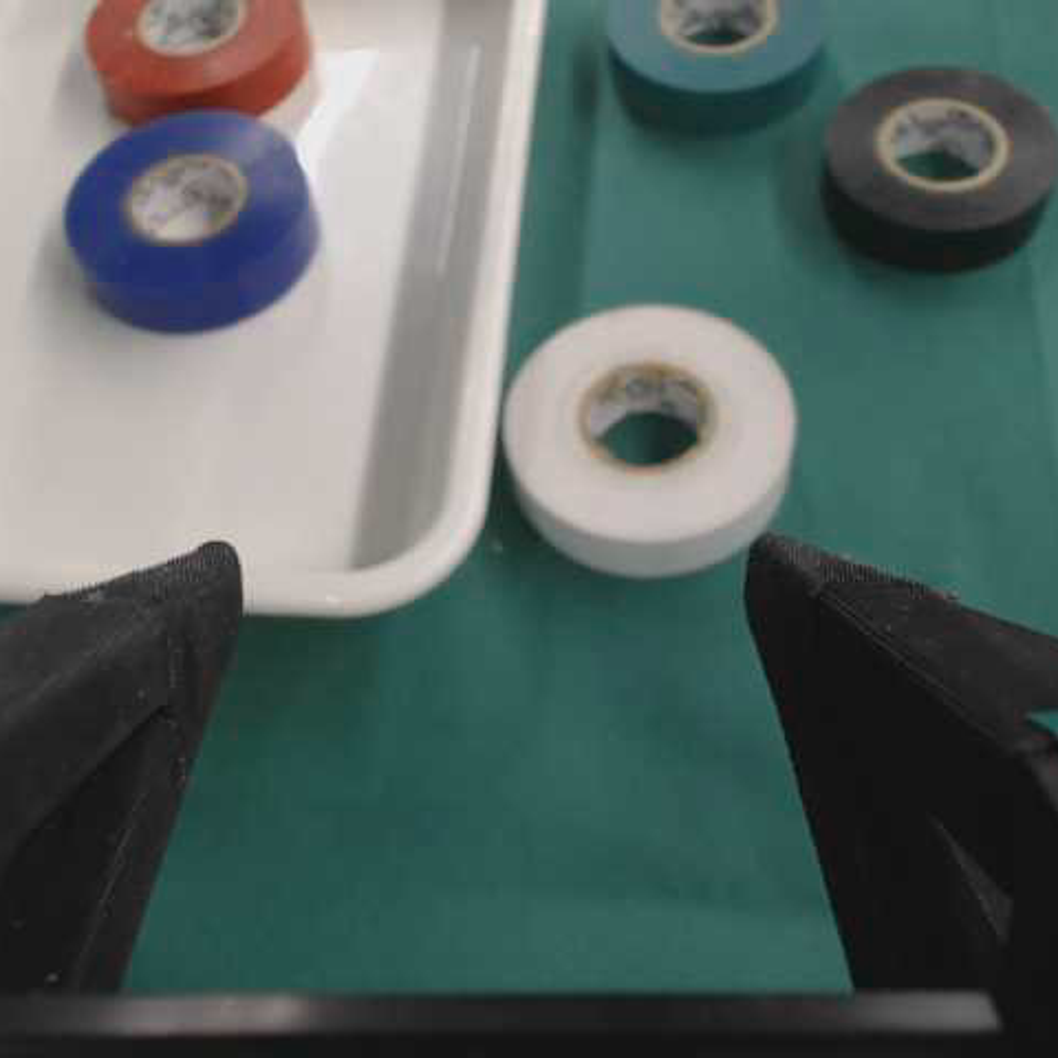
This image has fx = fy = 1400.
The blue tape roll at (x=188, y=221) — how wide is it in reality? Answer in a sentence.
Measured across, the blue tape roll at (x=188, y=221) comes to 0.071 meters.
How far is the red tape roll at (x=168, y=56) away from the blue tape roll at (x=188, y=221)? Answer in a sentence.
The estimated distance from the blue tape roll at (x=188, y=221) to the red tape roll at (x=168, y=56) is 0.064 meters.
Depth-wise, the red tape roll at (x=168, y=56) or the white roll at (x=664, y=519): which comes first? Answer in a sentence.
In the depth comparison of the red tape roll at (x=168, y=56) and the white roll at (x=664, y=519), the closer one is the white roll.
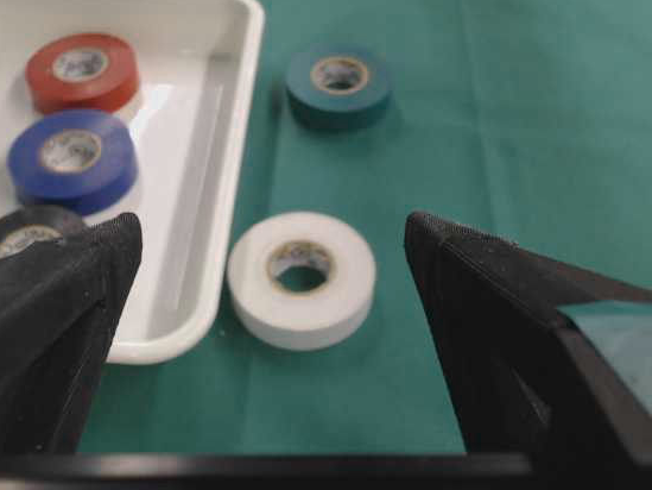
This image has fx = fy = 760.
The blue roll at (x=73, y=162) — how wide is it in reality? Answer in a sentence.
Measured across, the blue roll at (x=73, y=162) comes to 0.071 meters.
How far is the blue roll at (x=73, y=162) away from the black tape roll at (x=12, y=233)? Answer in a sentence.
The estimated distance from the black tape roll at (x=12, y=233) to the blue roll at (x=73, y=162) is 0.069 meters.
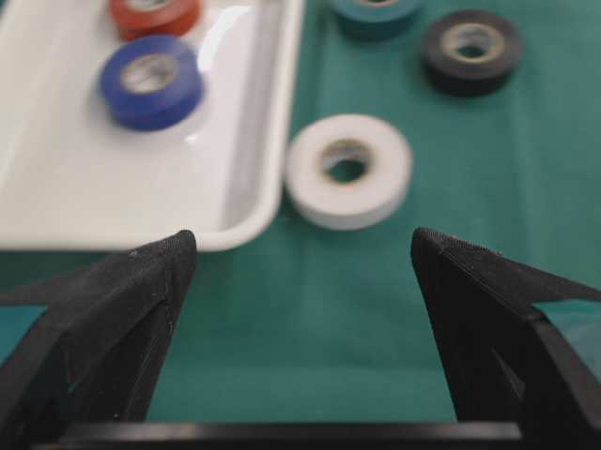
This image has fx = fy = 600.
How far is the blue tape roll at (x=151, y=83) away from the white roll at (x=336, y=205)? Answer in a sentence.
The estimated distance from the white roll at (x=336, y=205) to the blue tape roll at (x=151, y=83) is 0.175 meters.
